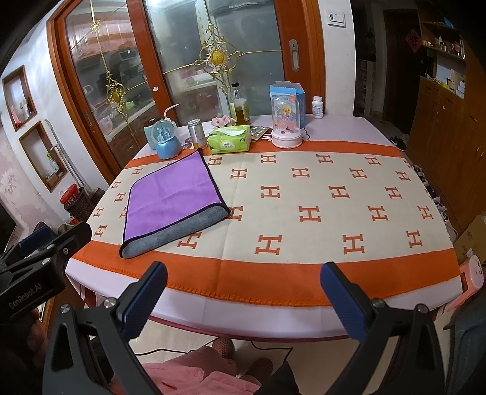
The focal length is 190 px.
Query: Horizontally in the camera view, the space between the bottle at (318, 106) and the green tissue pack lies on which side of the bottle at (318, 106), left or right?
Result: left
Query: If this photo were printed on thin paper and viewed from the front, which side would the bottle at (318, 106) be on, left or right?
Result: right
